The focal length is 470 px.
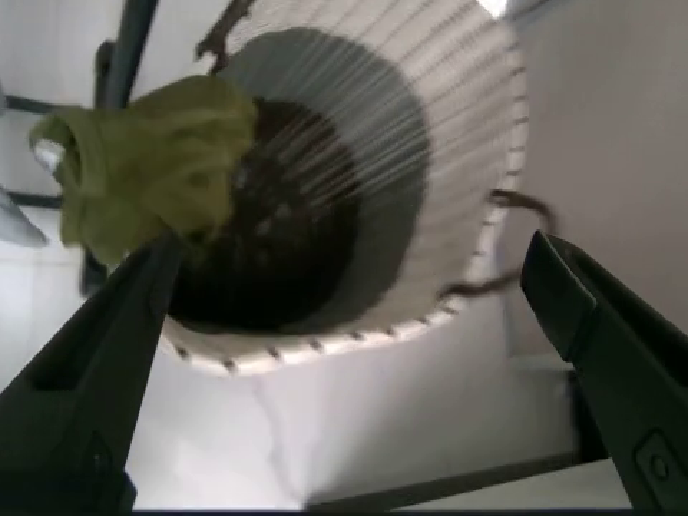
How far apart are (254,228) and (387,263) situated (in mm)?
288

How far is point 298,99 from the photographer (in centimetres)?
69.9

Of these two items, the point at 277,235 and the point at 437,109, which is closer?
the point at 437,109

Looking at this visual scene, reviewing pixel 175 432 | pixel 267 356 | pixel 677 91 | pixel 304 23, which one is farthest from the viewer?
pixel 677 91

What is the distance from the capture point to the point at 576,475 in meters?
0.964

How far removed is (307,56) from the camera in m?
0.601

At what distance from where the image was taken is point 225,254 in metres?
0.758

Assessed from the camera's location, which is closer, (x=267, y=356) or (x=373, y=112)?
(x=267, y=356)

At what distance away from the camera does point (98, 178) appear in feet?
0.871

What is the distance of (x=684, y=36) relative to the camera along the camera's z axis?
0.876m

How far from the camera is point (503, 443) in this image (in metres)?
1.053

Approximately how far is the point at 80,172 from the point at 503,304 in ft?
3.359

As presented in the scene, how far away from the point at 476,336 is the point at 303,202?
51.8cm

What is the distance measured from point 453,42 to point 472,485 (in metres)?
0.846

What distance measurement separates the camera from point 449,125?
624 mm

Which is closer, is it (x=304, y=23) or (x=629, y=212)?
(x=304, y=23)

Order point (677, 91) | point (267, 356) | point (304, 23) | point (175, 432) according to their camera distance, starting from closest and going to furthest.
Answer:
1. point (267, 356)
2. point (304, 23)
3. point (175, 432)
4. point (677, 91)

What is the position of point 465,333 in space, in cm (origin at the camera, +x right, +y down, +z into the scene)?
(26.7, 16.7, 104.9)

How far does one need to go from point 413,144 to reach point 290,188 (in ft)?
0.847

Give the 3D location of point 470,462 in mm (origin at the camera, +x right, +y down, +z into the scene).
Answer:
(265, 430, 990)

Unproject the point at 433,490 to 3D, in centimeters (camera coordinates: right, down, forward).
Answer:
(17.4, 45.6, 91.7)

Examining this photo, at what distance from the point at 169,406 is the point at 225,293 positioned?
191mm

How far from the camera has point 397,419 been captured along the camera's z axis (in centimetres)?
91.2
